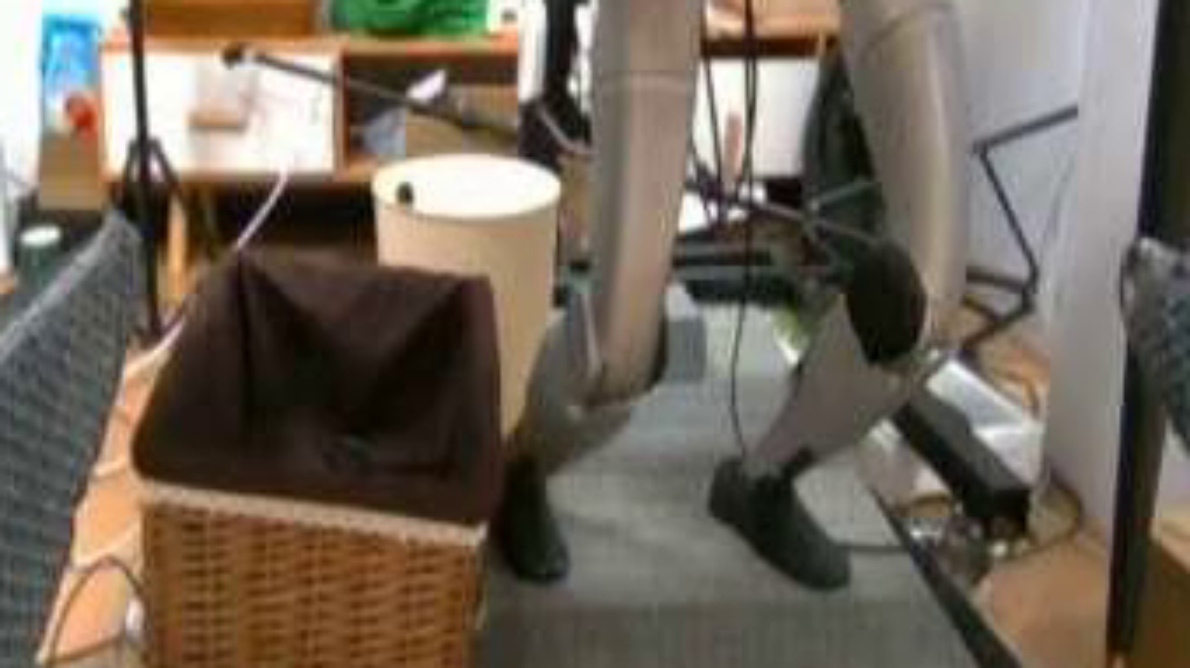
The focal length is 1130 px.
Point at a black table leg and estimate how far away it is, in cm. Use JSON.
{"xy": [1167, 106], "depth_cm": 102.3}
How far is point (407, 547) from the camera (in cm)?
99.4
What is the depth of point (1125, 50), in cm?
156.3
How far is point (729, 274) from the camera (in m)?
2.077
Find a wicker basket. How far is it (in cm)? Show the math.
Pixel: (302, 620)
Endpoints: (150, 600), (470, 642)
Size in pixels = √((470 − 150)² + (642 − 600)²) = 323 px
Physical size ≈ 28.5 cm
Distance = focal length × physical size ÷ size in pixels = 1130 × 28.5 ÷ 323 = 99.7 cm
